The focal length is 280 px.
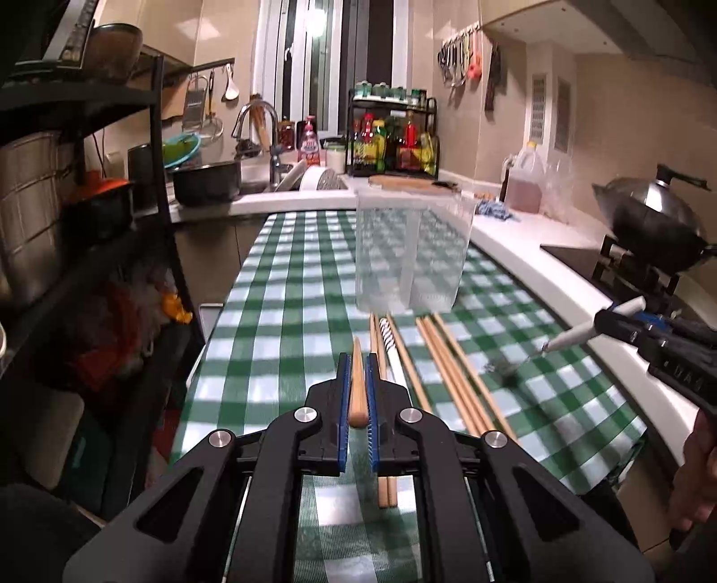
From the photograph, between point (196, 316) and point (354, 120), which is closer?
point (196, 316)

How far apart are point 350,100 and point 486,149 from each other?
2.079ft

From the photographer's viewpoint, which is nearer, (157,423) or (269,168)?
(157,423)

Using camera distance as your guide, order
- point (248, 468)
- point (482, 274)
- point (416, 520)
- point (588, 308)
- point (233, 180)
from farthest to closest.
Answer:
point (233, 180) > point (482, 274) > point (588, 308) > point (416, 520) > point (248, 468)

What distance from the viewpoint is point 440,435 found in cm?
6.4

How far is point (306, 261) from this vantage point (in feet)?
1.61

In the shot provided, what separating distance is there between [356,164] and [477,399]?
108.2cm

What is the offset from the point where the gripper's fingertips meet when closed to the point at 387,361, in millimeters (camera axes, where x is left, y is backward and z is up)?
(-30, -155, -39)

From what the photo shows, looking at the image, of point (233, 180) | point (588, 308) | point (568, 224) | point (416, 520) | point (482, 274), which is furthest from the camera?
point (568, 224)

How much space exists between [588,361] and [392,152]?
1135 millimetres

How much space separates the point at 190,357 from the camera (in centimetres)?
78.1

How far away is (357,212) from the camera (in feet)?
0.99

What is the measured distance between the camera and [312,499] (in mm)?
156

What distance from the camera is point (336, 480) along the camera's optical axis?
0.17m

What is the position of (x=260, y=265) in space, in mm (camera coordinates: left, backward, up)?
(178, -473, 47)

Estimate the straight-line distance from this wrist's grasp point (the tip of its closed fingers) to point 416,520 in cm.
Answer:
13.3

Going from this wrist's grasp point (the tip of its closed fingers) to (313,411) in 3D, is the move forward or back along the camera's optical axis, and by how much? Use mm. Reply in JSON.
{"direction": "back", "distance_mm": 56}

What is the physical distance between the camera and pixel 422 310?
36.8 centimetres

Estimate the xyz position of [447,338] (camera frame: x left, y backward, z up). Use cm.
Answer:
(-10.6, -32.0, -5.7)

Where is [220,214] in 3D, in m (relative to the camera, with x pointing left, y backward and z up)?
(0.403, -0.707, 0.224)

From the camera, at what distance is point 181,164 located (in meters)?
0.90

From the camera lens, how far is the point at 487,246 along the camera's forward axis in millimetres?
519

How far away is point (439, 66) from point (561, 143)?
65.6 cm

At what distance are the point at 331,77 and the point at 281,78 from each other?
25.9 centimetres

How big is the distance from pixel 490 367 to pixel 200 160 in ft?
4.49

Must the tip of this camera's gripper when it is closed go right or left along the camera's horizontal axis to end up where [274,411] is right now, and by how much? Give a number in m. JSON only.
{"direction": "left", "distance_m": 0.076}

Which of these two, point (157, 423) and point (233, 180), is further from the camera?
point (233, 180)
